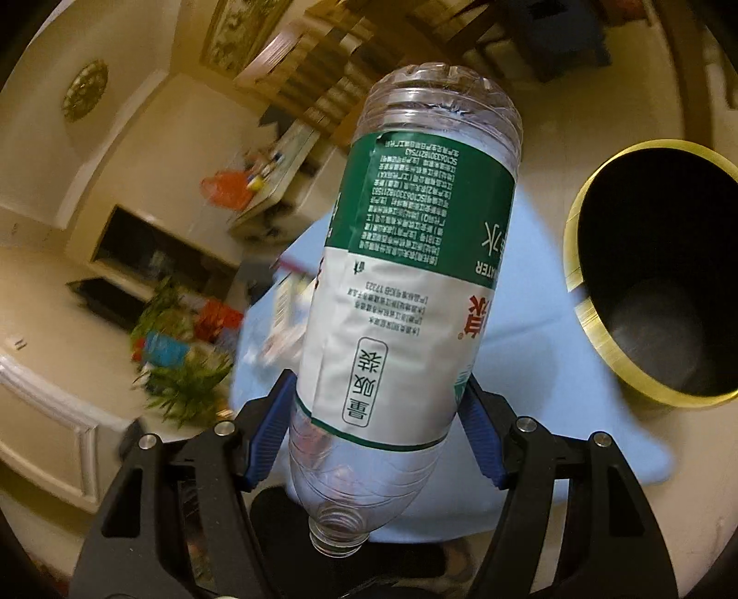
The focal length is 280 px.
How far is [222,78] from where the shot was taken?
2464 millimetres

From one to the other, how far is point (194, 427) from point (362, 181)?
1.100 metres

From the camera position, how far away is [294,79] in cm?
89.4

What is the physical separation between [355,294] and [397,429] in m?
0.045

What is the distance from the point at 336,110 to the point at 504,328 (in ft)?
3.906

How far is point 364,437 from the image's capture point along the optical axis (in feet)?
0.272

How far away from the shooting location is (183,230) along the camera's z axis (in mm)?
2936

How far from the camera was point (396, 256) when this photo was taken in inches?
3.08

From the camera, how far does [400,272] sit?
0.078 m

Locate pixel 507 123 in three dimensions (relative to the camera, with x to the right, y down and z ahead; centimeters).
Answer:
(4.8, -6.2, 7.9)

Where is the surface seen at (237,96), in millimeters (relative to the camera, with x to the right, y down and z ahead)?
(-1833, -2723, 2807)

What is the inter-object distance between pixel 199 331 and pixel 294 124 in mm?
2336

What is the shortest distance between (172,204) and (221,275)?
1.262 meters

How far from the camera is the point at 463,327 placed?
0.277 ft

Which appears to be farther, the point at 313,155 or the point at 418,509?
the point at 313,155

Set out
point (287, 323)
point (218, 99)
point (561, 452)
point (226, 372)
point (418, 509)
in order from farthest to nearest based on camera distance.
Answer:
point (218, 99) > point (226, 372) > point (287, 323) > point (418, 509) > point (561, 452)

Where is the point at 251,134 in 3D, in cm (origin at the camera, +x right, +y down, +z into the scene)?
(-163.6, -219.4, 313.9)

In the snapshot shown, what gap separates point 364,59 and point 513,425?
4.554 ft

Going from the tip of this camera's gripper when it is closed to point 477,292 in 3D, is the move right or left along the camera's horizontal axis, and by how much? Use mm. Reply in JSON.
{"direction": "right", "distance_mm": 31}

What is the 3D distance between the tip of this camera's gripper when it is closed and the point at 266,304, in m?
0.531

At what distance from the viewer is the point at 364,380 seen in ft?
0.269

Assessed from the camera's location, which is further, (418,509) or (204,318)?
(204,318)

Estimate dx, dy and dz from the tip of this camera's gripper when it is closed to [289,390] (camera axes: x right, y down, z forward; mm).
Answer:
(-32, -1, -30)

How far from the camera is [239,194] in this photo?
1.885m

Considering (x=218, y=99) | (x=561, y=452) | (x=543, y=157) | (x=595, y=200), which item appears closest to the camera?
(x=561, y=452)

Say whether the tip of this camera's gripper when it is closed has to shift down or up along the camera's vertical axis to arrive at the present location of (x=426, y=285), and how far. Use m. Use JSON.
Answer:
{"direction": "up", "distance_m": 0.040}

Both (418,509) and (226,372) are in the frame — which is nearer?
(418,509)
